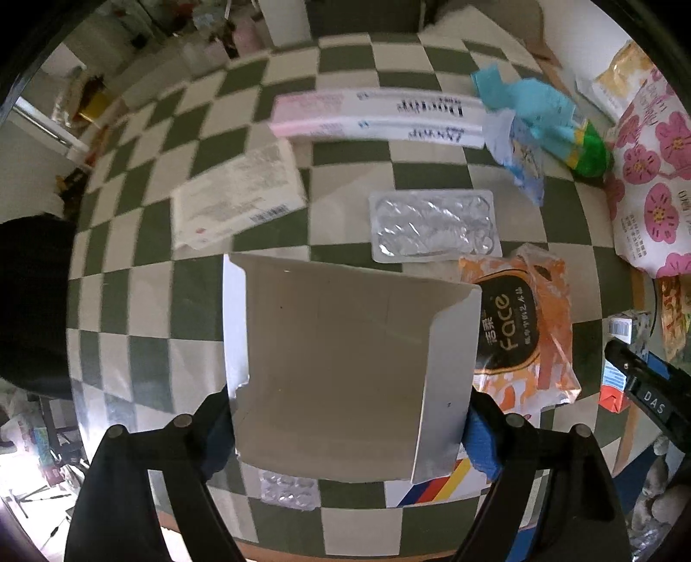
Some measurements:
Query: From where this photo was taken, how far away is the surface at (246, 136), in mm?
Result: 236 millimetres
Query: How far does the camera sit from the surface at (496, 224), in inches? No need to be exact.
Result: 8 inches
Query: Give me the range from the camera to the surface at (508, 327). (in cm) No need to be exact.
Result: 14 centimetres
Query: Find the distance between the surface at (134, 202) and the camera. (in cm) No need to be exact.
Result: 25 centimetres
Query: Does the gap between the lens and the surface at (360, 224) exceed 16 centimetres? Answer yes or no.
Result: Yes
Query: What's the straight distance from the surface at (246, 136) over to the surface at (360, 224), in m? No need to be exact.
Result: 0.17 metres
